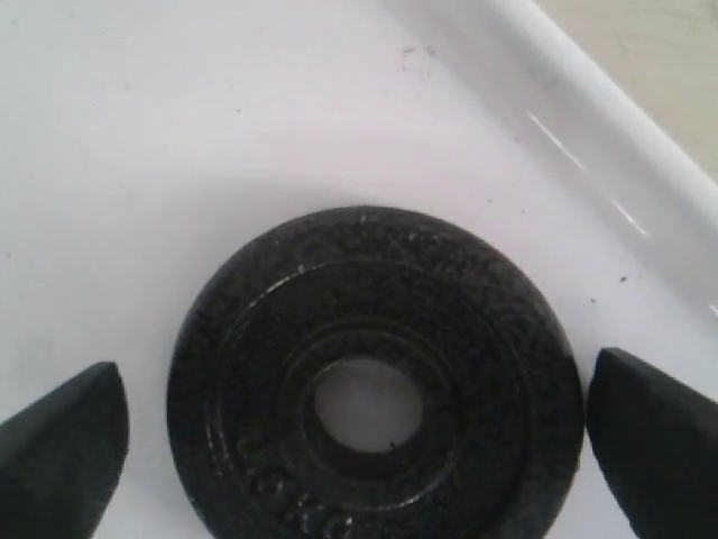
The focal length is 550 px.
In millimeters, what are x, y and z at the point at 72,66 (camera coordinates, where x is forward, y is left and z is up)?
(138, 70, 45)

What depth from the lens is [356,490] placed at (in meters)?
0.13

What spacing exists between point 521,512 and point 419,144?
85mm

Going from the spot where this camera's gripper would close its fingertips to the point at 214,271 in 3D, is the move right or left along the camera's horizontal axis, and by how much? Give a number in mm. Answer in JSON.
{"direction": "left", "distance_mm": 36}

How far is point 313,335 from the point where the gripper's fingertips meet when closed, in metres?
0.02

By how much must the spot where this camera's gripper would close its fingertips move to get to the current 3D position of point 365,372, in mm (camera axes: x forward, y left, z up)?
(14, -1, 3)

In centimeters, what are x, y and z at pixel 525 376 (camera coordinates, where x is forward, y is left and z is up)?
(12.1, -3.7, -2.8)

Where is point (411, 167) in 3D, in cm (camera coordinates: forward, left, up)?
(13.0, -1.3, 1.9)

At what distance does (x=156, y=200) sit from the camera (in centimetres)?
13.8

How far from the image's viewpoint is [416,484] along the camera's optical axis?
125 millimetres

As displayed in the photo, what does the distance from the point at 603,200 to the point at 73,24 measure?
5.24 inches

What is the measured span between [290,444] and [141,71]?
3.78 inches

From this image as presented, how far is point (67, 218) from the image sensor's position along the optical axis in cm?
14.1

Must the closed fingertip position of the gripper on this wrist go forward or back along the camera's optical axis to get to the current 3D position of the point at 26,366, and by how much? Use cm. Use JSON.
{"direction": "forward", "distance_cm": 2.6}

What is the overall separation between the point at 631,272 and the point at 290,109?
87 millimetres

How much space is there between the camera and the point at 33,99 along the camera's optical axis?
0.14 m

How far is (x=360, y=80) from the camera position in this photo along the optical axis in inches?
5.13

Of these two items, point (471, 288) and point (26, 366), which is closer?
point (471, 288)

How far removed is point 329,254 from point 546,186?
5.2 centimetres

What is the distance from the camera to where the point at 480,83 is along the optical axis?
127 millimetres

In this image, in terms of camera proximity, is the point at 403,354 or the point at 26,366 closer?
the point at 403,354

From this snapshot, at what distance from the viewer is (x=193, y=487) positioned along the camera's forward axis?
12.8 cm

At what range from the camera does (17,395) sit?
147 mm

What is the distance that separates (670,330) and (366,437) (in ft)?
0.24
